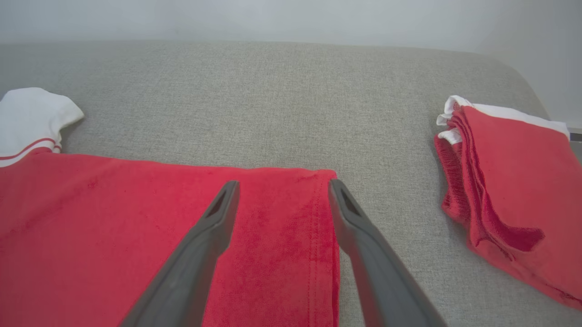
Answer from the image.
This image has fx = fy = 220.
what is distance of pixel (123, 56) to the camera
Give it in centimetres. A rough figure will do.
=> 29 cm.
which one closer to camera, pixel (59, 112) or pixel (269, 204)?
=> Pixel (269, 204).
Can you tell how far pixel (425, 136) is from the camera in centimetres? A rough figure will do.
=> 23 cm.
